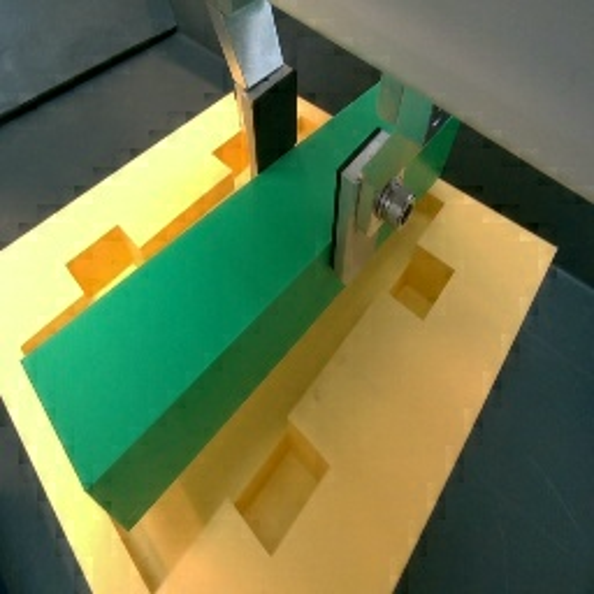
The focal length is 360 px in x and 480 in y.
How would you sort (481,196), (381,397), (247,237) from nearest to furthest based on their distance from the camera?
(247,237)
(381,397)
(481,196)

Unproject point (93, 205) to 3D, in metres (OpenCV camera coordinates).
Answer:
(-0.119, -0.042, 0.218)

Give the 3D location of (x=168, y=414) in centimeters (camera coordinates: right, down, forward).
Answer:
(-3.3, 2.4, 9.8)

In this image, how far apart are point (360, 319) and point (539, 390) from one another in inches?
4.88

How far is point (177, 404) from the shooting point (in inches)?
3.91

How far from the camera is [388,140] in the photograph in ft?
0.367

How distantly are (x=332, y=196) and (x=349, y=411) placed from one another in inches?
2.59

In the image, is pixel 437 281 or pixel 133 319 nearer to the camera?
pixel 133 319

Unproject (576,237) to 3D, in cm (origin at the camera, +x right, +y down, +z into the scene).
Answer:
(19.1, -2.9, 23.9)

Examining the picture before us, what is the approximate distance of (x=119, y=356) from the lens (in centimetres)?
10.3

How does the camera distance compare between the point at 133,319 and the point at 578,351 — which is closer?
the point at 133,319

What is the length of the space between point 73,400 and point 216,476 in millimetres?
66

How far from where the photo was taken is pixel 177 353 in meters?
0.104

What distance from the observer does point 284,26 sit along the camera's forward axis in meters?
0.335

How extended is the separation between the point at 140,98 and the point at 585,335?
1.376ft

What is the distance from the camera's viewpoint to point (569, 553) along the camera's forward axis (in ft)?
0.558

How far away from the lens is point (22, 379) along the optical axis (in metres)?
0.161

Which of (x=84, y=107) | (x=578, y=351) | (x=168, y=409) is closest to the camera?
(x=168, y=409)

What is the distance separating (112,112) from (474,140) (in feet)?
1.113

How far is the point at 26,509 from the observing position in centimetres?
18.4

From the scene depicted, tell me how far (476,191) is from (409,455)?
196mm

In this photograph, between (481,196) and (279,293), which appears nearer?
(279,293)

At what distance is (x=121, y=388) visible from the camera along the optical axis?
9.8cm
